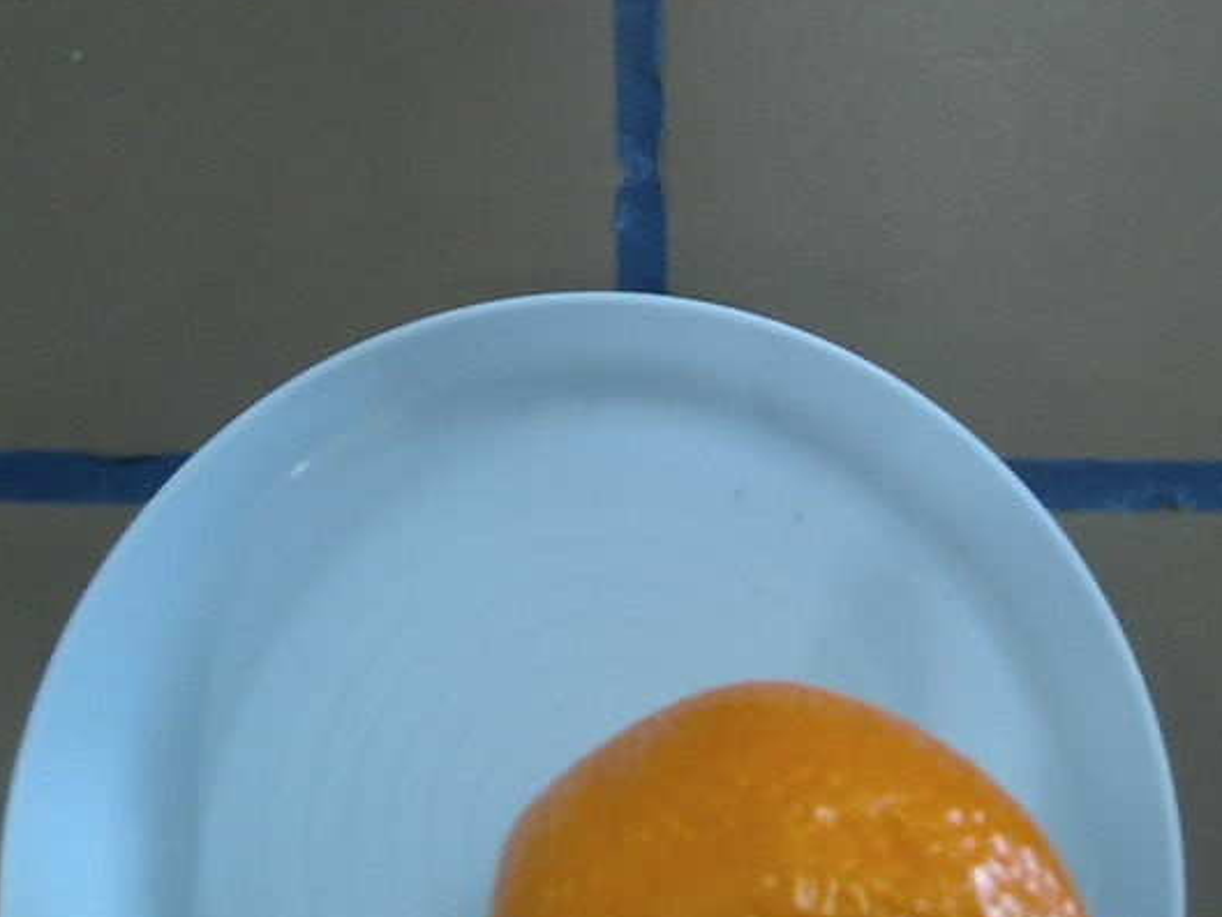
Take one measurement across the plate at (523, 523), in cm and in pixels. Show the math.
Physical size ≈ 17.6 cm
Edges: (70, 622), (1114, 622)
Apparent size = 1114 - 70 = 1044 px
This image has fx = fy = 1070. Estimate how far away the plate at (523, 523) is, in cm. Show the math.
Depth = focal length * physical size / apparent size = 1070 * 17.6 / 1044 = 18.0 cm
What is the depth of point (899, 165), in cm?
21.2
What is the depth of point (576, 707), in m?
0.193
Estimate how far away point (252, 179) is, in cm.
20.9
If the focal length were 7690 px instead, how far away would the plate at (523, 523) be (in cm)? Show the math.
Depth = focal length * physical size / apparent size = 7690 * 17.6 / 1044 = 129.6 cm
